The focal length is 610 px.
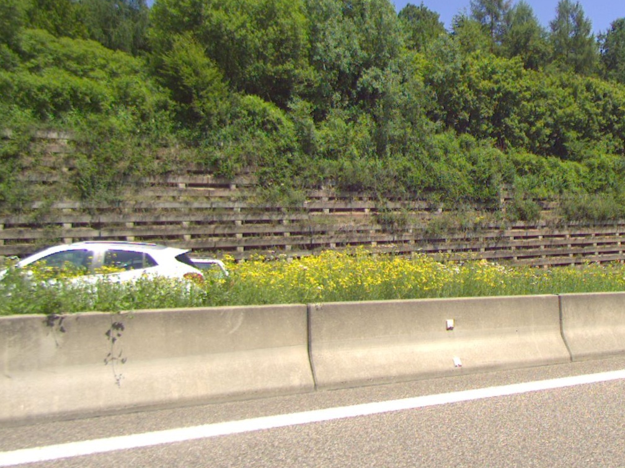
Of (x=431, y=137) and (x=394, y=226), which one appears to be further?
(x=431, y=137)

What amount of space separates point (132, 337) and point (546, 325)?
492 centimetres

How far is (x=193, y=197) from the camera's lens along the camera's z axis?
29.2 meters

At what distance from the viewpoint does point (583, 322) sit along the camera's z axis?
305 inches

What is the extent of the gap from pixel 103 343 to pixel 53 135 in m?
24.6

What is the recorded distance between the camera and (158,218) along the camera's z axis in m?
28.8

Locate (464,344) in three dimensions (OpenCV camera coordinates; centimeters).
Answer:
(178, 124, 694)

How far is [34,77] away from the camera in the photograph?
28.0 m

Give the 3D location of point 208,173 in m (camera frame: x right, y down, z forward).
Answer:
(-4.87, -2.79, 30.06)

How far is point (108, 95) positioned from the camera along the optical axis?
2909cm

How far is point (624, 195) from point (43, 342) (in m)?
43.1

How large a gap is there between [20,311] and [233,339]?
177cm

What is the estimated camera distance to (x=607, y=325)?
26.0ft

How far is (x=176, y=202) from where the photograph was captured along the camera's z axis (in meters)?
28.9

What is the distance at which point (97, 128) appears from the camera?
93.3 ft

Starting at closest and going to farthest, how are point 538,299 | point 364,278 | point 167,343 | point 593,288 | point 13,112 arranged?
point 167,343, point 364,278, point 538,299, point 593,288, point 13,112

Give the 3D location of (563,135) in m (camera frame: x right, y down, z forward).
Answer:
(19.69, -7.42, 45.77)

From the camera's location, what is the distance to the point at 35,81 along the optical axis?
2785 centimetres

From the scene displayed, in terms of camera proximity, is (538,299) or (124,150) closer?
(538,299)

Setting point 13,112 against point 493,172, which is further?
point 493,172

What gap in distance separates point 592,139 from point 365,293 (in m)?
45.5

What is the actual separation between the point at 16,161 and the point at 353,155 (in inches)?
614

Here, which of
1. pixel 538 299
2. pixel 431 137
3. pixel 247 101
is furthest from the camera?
pixel 431 137
